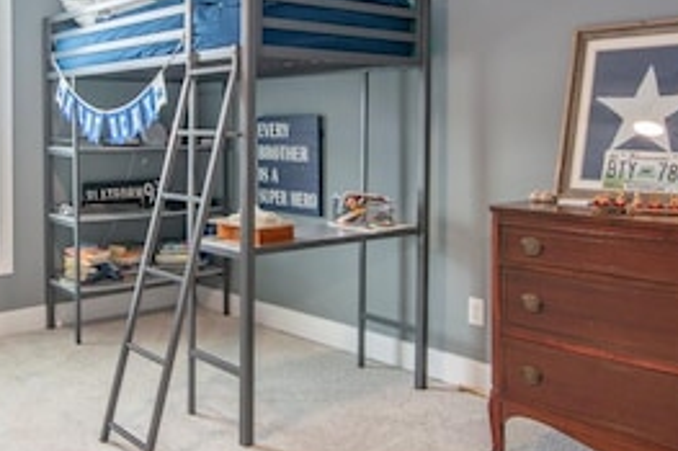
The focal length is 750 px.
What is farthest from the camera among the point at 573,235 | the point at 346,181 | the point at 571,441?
the point at 346,181

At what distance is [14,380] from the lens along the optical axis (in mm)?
3586

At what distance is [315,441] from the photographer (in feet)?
10.3

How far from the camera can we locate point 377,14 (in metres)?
3.37

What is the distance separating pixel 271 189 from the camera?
463 centimetres

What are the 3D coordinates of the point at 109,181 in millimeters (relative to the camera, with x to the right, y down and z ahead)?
(-1467, -280, 4611)

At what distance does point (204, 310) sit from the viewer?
199 inches

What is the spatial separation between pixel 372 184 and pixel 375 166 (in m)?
0.10

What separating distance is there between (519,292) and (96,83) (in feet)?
9.43

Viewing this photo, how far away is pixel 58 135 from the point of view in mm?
4413

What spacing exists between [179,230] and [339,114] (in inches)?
59.3

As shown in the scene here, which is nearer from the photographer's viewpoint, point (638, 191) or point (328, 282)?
point (638, 191)

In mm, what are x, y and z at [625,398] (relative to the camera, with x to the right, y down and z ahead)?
(908, 542, 2733)

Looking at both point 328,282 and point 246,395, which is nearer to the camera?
point 246,395

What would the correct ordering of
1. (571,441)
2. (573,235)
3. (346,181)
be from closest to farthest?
1. (573,235)
2. (571,441)
3. (346,181)

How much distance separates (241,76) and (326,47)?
0.45 m

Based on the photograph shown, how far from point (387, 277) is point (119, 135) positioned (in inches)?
63.0

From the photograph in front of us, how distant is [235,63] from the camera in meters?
2.95

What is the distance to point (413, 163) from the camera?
12.7 feet

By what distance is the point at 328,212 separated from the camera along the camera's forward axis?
4.37 meters

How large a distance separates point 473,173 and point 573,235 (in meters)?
0.96

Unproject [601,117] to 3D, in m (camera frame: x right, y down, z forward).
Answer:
(1.04, -0.46, 3.20)
